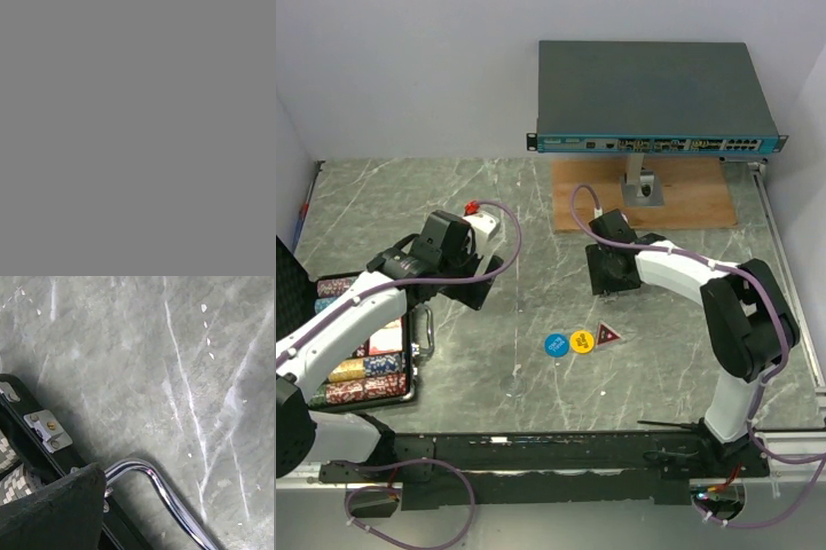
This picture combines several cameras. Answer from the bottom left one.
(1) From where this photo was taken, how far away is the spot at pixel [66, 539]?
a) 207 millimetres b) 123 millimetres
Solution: b
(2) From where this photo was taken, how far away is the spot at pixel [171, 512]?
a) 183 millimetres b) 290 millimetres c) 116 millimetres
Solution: b
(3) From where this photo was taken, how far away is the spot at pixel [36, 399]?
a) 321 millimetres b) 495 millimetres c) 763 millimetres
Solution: a
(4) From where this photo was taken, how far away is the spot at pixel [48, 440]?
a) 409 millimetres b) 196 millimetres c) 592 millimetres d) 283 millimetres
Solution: d
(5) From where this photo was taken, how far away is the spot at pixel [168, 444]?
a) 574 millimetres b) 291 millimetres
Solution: b
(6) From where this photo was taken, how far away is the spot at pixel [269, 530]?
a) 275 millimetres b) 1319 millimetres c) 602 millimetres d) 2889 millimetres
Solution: a
